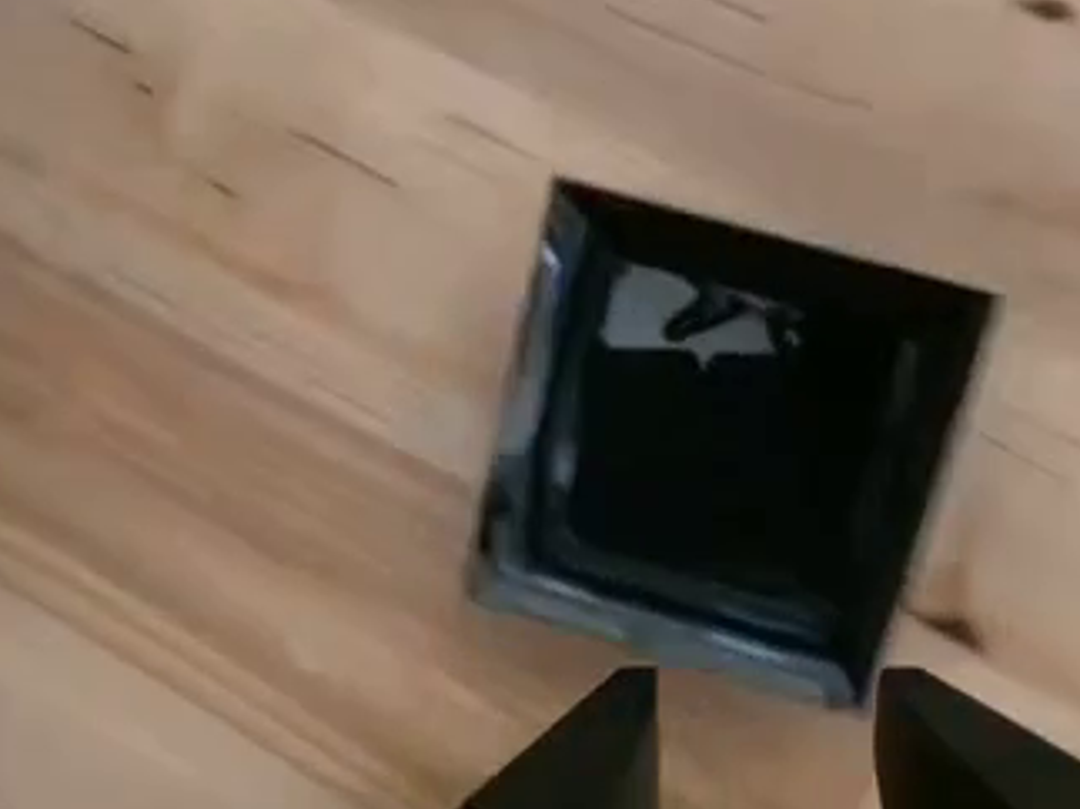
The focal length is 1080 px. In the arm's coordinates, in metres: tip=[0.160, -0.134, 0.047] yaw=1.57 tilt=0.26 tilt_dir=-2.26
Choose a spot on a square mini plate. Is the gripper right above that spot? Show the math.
Square mini plate: pixel (737, 449)
Where the gripper would land: (824, 573)
Error right in the picture ≈ -0.014 m
Error up in the picture ≈ 0.019 m
Picture right, in the arm's axes = (cos(yaw), sin(yaw)) = (cos(1.57), sin(1.57)) = (0.001, 1.000)
Picture up, in the arm's axes = (-sin(yaw), cos(yaw)) = (-1.000, 0.001)
Move = error right * picture right + error up * picture up = -0.014 * (0.001, 1.000) + 0.019 * (-1.000, 0.001) = (-0.019, -0.014) m
Target = tip + move = (0.160, -0.134) + (-0.019, -0.014) = (0.141, -0.148) m
Length of the move = sqrt((-0.019)^2 + (-0.014)^2) = 0.024 m
Lined up (within 0.02 m)? 0.024 >= 0.02, so no
